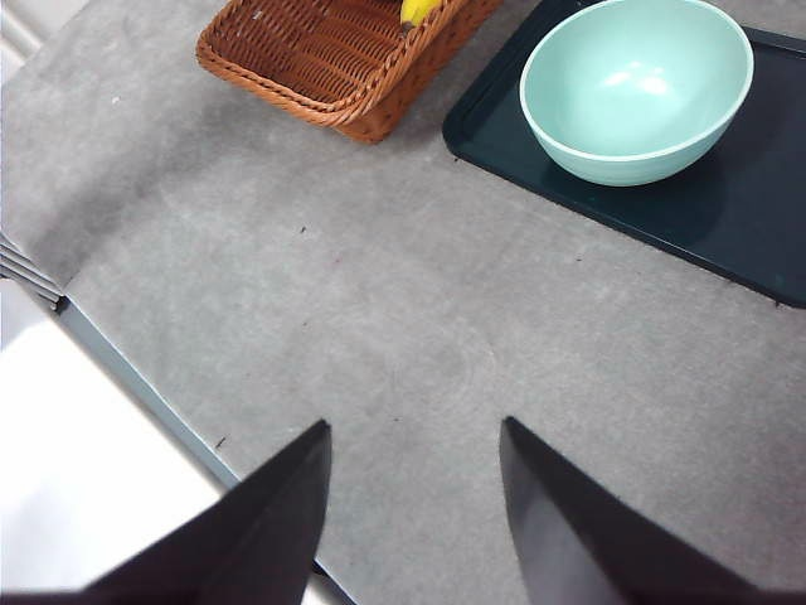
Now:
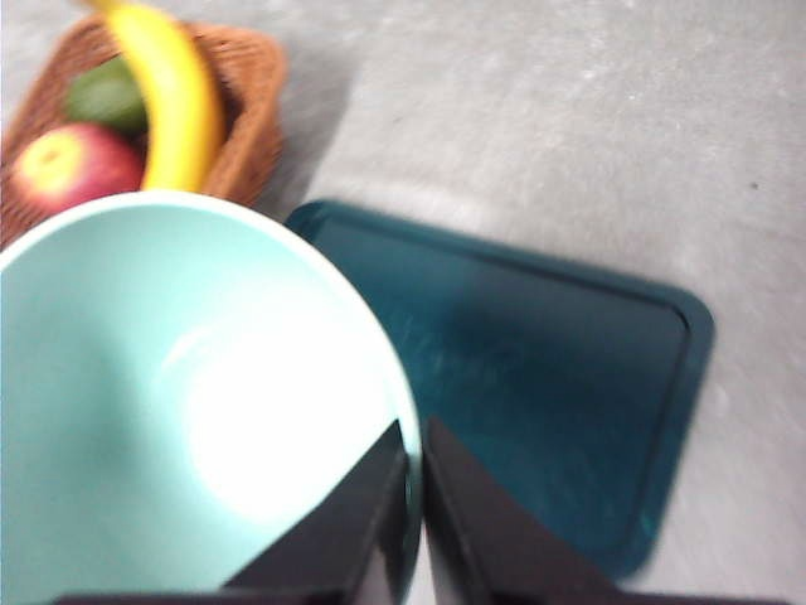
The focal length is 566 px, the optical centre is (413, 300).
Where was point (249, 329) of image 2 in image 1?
out of view
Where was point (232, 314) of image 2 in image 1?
out of view
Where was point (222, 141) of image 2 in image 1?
out of view
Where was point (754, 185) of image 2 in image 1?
out of view
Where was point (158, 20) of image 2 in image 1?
out of view
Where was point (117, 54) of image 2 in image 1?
out of view
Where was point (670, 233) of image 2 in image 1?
out of view
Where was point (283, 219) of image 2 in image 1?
[536, 6]
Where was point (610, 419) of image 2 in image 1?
out of view
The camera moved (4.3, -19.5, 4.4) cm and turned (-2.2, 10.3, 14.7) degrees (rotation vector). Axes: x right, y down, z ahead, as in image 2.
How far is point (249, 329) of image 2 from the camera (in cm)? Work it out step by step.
Match in image 1: out of view, so can't triangulate
Depth ≈ 16.8 cm
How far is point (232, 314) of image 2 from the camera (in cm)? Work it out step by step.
Match in image 1: out of view, so can't triangulate
Depth ≈ 16.7 cm
